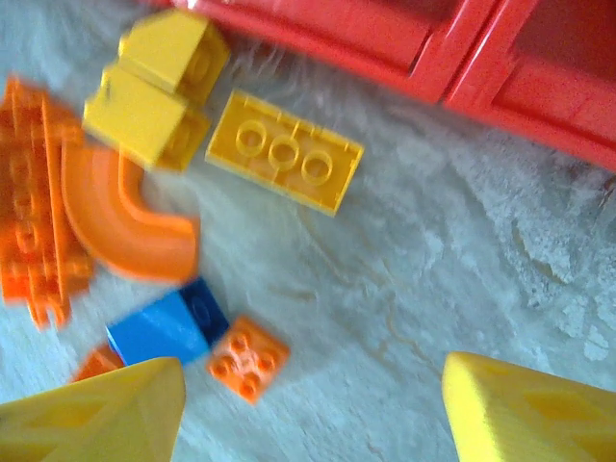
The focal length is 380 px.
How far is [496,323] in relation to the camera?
0.600ft

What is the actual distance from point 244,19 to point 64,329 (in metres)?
0.18

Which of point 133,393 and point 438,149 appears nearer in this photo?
point 133,393

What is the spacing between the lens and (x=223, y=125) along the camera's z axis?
6.57 inches

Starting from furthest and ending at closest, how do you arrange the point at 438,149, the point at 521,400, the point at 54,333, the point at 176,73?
the point at 54,333
the point at 438,149
the point at 176,73
the point at 521,400

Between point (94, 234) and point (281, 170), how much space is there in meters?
0.10

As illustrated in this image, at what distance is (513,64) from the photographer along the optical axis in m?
0.13

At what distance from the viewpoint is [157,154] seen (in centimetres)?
16.1

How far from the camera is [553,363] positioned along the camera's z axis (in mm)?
181

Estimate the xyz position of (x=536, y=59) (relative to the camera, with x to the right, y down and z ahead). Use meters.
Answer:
(0.078, -0.060, 0.128)

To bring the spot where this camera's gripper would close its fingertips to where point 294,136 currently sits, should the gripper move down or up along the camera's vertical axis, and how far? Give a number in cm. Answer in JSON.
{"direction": "up", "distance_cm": 7.7}

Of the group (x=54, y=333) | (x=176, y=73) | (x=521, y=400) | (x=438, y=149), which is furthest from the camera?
(x=54, y=333)

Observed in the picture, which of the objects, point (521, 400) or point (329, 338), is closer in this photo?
point (521, 400)

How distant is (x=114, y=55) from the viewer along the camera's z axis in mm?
192

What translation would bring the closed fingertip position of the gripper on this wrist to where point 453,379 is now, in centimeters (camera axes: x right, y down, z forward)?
(3.3, -0.1, -0.6)

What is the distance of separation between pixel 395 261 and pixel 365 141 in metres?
0.06

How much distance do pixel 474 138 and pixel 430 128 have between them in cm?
2.1

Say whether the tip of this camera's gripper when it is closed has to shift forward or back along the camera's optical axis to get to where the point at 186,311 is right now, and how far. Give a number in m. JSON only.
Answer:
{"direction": "forward", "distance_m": 0.070}

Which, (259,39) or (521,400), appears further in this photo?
(259,39)

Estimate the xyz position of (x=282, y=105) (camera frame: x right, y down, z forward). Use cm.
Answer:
(-1.3, -6.3, 18.6)

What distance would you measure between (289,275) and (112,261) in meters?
0.09

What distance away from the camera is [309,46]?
152 millimetres

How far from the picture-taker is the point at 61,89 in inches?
7.70

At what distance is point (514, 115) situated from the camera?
144mm

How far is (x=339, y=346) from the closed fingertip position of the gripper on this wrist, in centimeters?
10.0

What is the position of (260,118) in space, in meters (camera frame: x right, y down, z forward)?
(-0.022, -0.050, 0.166)

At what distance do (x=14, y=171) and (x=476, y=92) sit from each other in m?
0.21
